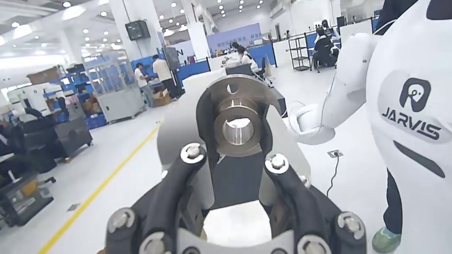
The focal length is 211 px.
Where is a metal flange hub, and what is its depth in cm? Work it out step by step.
Position in the image: (235, 127)
Opposite edges: (232, 75), (255, 153)
Size in pixels = sqrt((255 - 232)^2 + (153 - 75)^2) = 81 px
Real size ≈ 5.2 cm
Depth = focal length * real size / size in pixels = 211 * 5.2 / 81 = 13.5 cm
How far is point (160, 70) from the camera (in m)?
6.19
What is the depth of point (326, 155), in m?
2.20
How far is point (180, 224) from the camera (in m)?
0.07
